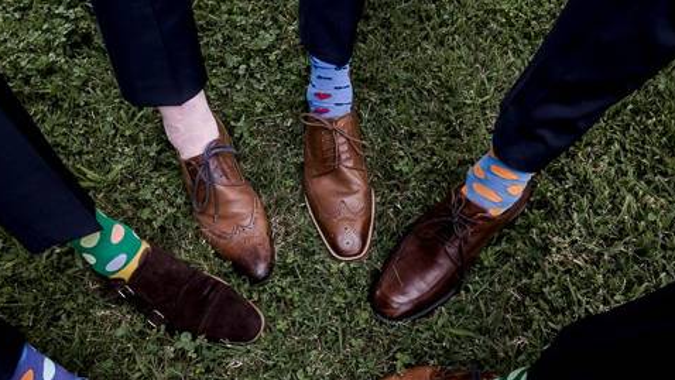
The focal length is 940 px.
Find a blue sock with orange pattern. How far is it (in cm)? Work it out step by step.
Location: (494, 184)
Endpoints: (465, 182), (526, 185)
Apparent span = √((526 − 465)² + (185 − 182)²) = 61 px
Physical span ≈ 11.6 cm
Depth = focal length × physical span / apparent span = 940 × 11.6 / 61 = 178.8 cm
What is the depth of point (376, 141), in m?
2.038
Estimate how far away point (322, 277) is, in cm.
186.8
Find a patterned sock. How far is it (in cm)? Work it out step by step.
Location: (112, 249)
Endpoints: (74, 240), (140, 259)
Apparent span = √((140 − 74)² + (259 − 240)²) = 69 px
Physical span ≈ 12.6 cm
Depth = focal length × physical span / apparent span = 940 × 12.6 / 69 = 171.7 cm
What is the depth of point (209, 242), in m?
1.892
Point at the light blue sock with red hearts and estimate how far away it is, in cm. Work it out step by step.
Location: (329, 89)
Endpoints: (324, 61), (335, 117)
Apparent span = √((335 − 324)² + (117 − 61)²) = 57 px
Physical span ≈ 11.8 cm
Depth = focal length × physical span / apparent span = 940 × 11.8 / 57 = 194.6 cm
